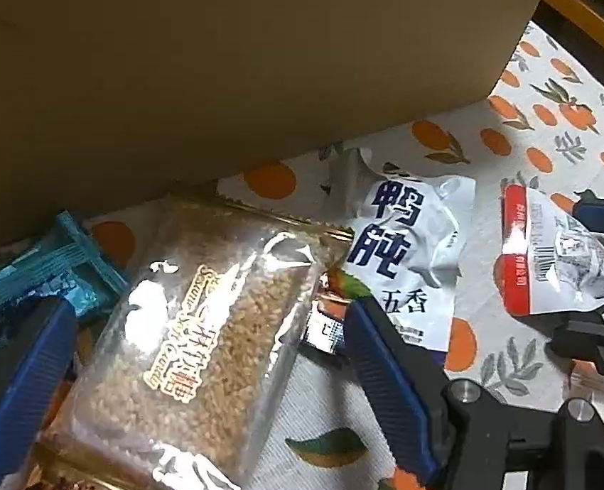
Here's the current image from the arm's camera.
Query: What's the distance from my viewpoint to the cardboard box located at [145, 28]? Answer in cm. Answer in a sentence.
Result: The cardboard box located at [145, 28] is at a depth of 9.1 cm.
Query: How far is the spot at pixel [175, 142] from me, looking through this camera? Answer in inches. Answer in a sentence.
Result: From the lens, the spot at pixel [175, 142] is about 5.3 in away.
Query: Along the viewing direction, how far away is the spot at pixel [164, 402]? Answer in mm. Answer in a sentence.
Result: From the lens, the spot at pixel [164, 402] is about 100 mm away.
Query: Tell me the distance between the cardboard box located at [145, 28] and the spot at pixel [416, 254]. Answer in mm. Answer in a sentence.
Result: From the cardboard box located at [145, 28] to the spot at pixel [416, 254] it is 111 mm.
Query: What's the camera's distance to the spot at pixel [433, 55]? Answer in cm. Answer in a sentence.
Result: The spot at pixel [433, 55] appears at a camera distance of 17.0 cm.
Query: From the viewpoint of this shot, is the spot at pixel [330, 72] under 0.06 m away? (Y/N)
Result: N
